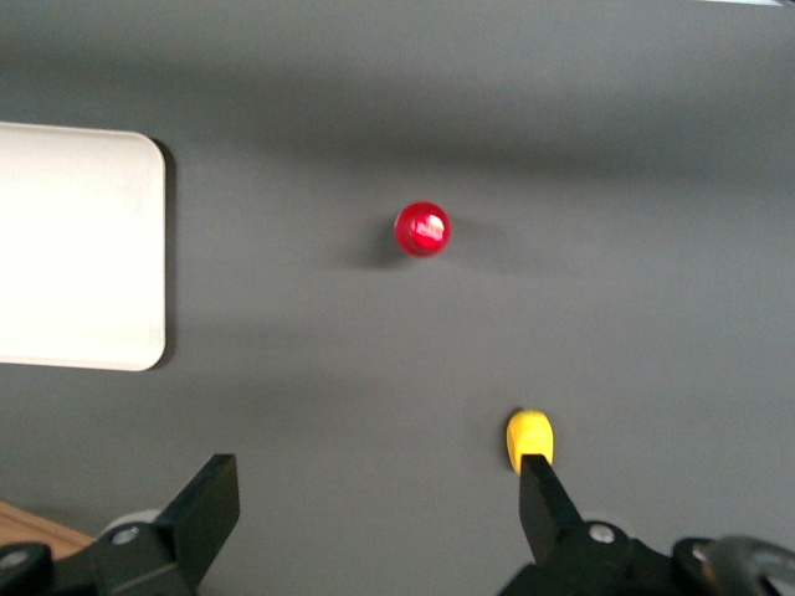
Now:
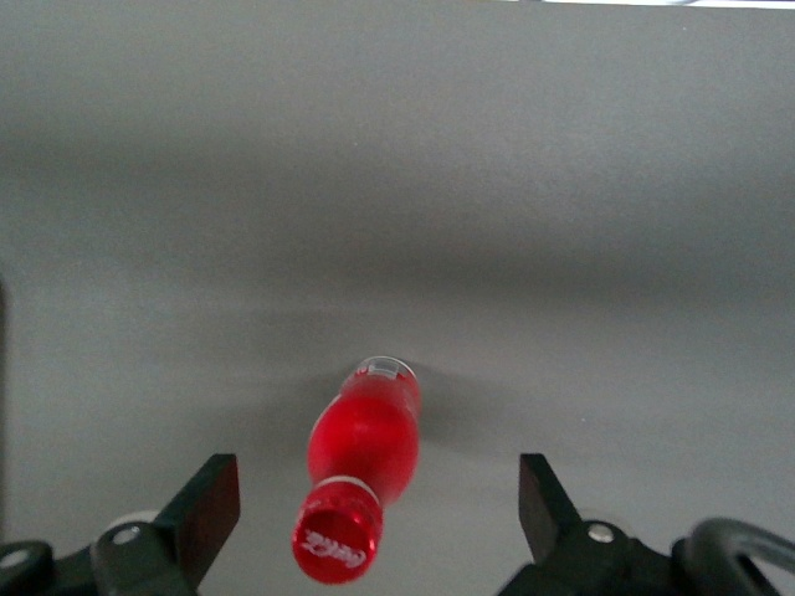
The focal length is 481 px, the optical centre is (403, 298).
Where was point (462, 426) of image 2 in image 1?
[466, 250]
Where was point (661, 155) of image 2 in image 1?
[590, 85]
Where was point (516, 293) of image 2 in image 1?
[500, 168]
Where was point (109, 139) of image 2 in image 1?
[246, 63]
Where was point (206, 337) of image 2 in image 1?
[308, 193]
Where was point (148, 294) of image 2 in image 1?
[271, 165]
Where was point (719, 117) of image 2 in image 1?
[625, 62]
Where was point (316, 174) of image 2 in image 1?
[379, 90]
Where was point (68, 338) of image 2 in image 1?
[218, 193]
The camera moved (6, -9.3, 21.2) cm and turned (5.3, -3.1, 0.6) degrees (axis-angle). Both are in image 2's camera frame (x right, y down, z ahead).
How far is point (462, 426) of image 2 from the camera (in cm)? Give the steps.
Same point in image 1: (466, 250)
Lens distortion: small
Without the rotation = (466, 250) rotated by (-5.3, 3.1, -0.6) degrees = (492, 294)
Parallax in y = 294 - 426 = -132 px
Pixels from centre = 294 - 298 = -4 px
Depth = (focal length * move down - pixels from centre * move ahead) / parallax = (481 * (-9.3) - (-4) * 21.2) / (-132) = (-4473.3 - (-84.8)) / (-132) = -4388.5 / (-132) = 33.2 cm
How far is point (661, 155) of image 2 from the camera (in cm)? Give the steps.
Same point in image 1: (590, 85)
Lens distortion: small
Without the rotation = (590, 85) rotated by (-5.3, 3.1, -0.6) degrees = (611, 130)
Parallax in x = 611 - 661 = -50 px
Pixels from centre = 611 - 403 = 208 px
Depth = (focal length * move right - pixels from centre * move ahead) / parallax = (481 * 6 - 208 * 21.2) / (-50) = (2886 - 4409.6) / (-50) = -1523.6 / (-50) = 30.5 cm
